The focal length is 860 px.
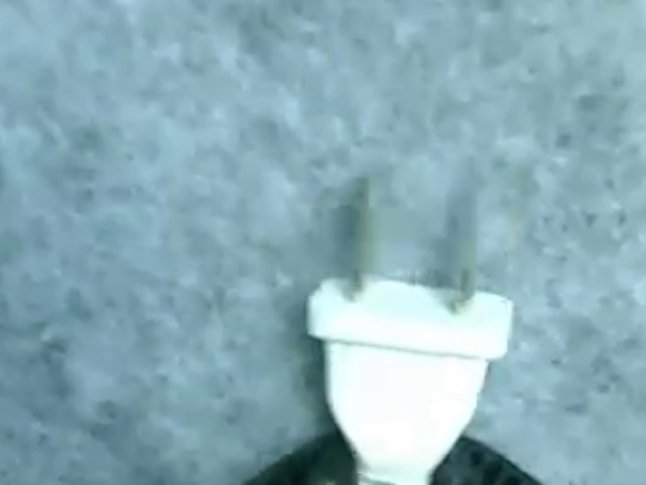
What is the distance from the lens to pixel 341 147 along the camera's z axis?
105 mm

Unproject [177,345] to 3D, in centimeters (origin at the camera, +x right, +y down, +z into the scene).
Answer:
(-1.8, 1.3, 11.3)

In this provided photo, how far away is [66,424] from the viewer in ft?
0.383

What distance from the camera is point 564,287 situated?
107 millimetres

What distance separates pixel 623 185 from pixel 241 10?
0.049 m

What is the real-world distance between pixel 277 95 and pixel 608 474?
0.066 m

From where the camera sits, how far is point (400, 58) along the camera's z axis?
0.333ft

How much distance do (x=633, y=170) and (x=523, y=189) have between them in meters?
0.014

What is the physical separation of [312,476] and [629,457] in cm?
4.4

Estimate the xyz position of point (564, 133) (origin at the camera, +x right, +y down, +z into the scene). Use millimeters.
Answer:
(29, -13, 102)

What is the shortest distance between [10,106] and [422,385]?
57 mm

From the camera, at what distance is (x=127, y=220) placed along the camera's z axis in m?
0.109

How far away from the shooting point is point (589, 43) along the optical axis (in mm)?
99

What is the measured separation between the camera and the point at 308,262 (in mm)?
109

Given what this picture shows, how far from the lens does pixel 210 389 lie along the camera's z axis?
114 millimetres

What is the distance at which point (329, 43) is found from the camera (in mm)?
102

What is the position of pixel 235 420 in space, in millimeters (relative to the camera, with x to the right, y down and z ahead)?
(-11, 23, 115)
